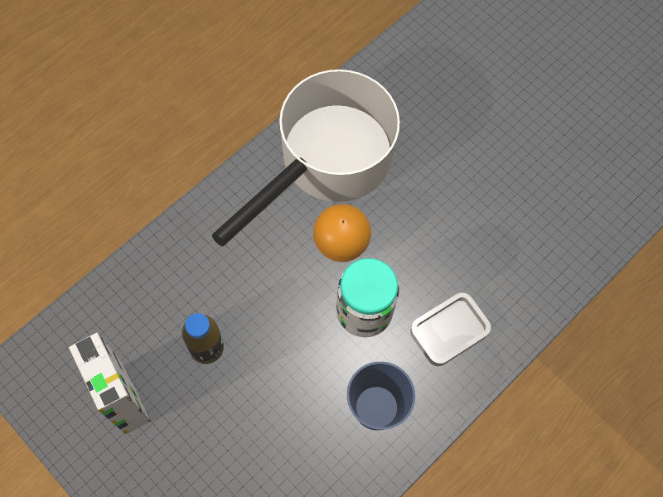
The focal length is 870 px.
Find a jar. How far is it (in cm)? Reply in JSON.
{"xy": [366, 297], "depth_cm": 112.0}
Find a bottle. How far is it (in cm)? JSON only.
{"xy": [202, 338], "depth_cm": 111.7}
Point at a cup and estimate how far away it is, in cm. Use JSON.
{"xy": [380, 395], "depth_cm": 118.5}
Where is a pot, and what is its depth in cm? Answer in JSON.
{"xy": [330, 140], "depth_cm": 132.7}
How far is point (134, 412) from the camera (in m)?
1.097
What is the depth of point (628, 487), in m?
1.872
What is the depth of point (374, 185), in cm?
128.7
